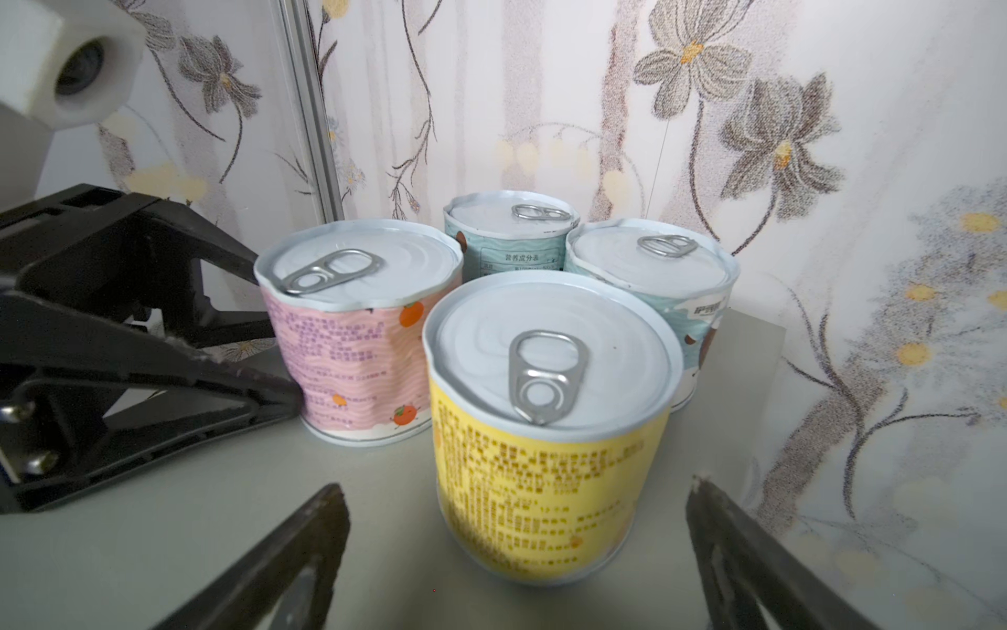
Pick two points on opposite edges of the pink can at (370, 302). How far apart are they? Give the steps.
Actual span ≈ 9.2 cm
Edge pixels: (344, 221), (414, 433)
Span in the image = √((414 − 344)² + (433 − 221)²) = 223 px
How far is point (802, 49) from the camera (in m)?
0.264
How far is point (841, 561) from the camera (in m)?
0.368
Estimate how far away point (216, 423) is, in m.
0.128
